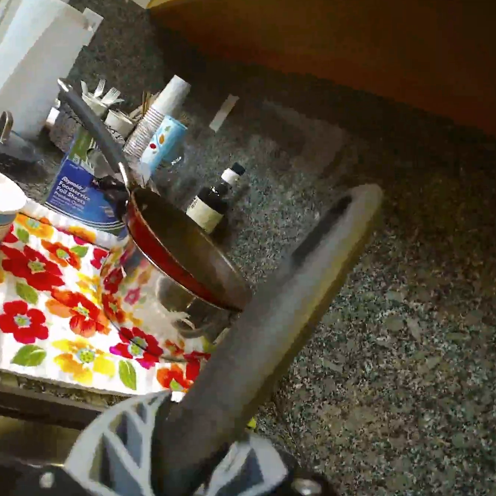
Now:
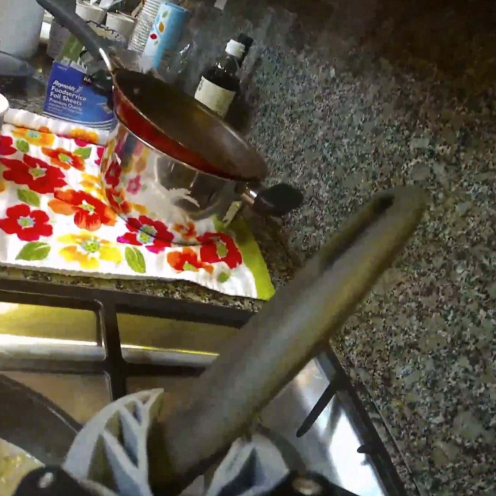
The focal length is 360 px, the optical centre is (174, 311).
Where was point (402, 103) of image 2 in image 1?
[381, 257]
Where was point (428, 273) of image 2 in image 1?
[397, 417]
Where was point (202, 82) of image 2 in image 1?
[196, 200]
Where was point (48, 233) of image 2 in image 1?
[44, 336]
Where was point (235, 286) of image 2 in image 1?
hidden
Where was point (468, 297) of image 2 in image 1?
[434, 443]
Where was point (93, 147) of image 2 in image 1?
[90, 246]
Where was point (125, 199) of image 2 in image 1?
[121, 308]
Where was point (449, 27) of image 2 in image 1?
[435, 194]
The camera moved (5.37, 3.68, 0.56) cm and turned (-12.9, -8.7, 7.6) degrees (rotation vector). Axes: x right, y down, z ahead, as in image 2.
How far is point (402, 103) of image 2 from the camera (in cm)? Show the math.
Match in image 1: (381, 257)
Lens distortion: too large to triangulate
Depth ≈ 37.6 cm
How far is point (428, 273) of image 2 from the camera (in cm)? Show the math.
Match in image 1: (397, 417)
Lens distortion: too large to triangulate
Depth ≈ 34.2 cm
